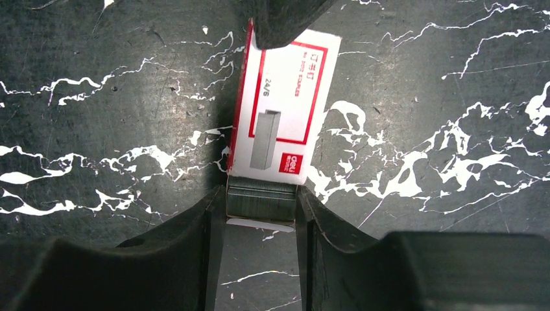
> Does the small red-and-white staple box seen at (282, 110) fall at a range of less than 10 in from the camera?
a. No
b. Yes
b.
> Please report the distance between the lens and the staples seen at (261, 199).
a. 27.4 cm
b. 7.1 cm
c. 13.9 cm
c.
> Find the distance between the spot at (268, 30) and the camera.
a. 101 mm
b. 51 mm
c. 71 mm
a.
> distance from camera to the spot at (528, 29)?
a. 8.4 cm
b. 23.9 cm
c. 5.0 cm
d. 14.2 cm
d.
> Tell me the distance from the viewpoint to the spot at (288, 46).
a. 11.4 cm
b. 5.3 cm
a.
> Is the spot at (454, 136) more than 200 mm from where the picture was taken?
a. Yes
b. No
b.
